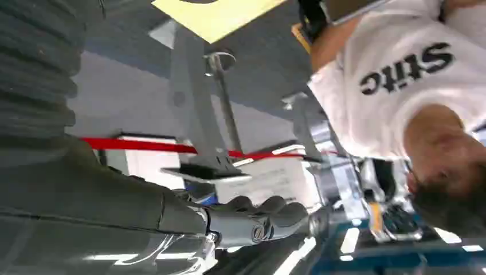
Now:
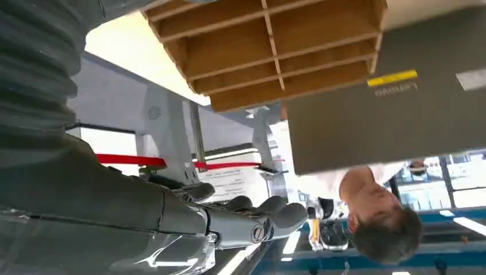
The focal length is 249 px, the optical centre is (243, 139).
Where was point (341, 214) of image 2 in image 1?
[408, 196]
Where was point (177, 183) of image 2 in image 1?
[210, 169]
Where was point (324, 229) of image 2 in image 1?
[387, 215]
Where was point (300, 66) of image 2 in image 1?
out of view
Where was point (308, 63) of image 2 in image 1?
out of view
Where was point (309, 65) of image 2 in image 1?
out of view
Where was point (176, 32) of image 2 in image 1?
out of view
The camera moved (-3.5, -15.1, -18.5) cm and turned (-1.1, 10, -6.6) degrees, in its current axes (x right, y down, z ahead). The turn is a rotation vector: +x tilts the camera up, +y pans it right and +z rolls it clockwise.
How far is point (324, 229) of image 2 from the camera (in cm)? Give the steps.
Match in image 1: (387, 215)
Lens distortion: small
With the camera's turn undone = (387, 215) rotated by (1.1, -10, 6.6) degrees = (325, 217)
Disparity in y = 217 − 229 = -12 px
Pixels from centre = 217 − 139 = 78 px
Depth = (focal length × move down − pixels from centre × move ahead) / disparity = (249 × (-15.1) − 78 × (-18.5)) / (-12) = (-3759.9 − (-1443)) / (-12) = -2316.9 / (-12) = 193.1 cm
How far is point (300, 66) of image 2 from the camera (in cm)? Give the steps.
Match in image 1: out of view, so can't triangulate
Depth ≈ 27.6 cm
